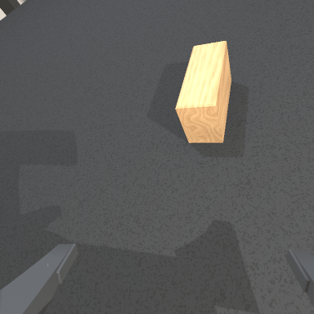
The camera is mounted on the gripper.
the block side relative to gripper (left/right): Right
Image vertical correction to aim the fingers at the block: Up
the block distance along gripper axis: 9.9 cm
